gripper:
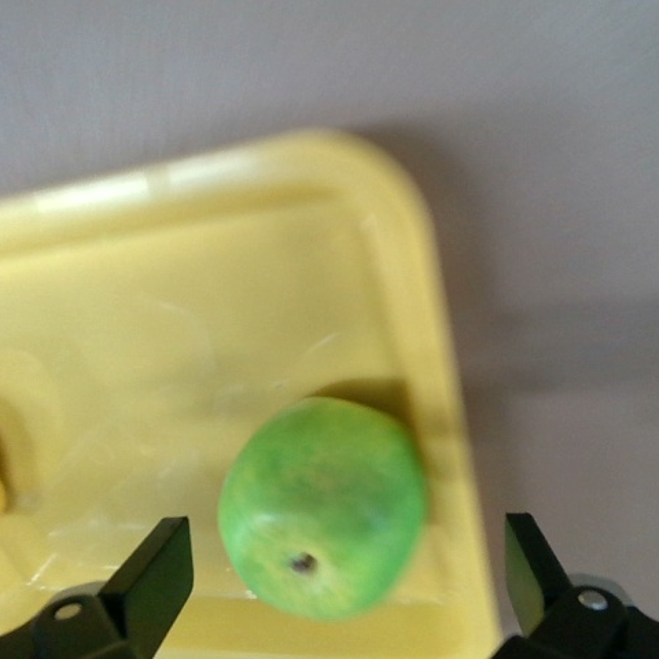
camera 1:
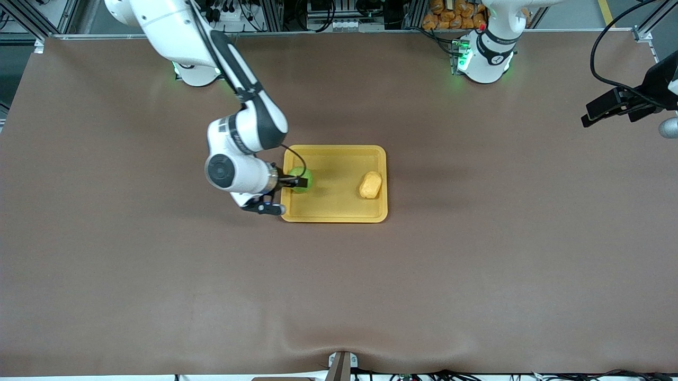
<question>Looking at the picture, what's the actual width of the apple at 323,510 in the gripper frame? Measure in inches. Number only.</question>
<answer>2.9</answer>
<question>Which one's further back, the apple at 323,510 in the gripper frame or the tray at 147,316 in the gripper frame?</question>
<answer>tray</answer>
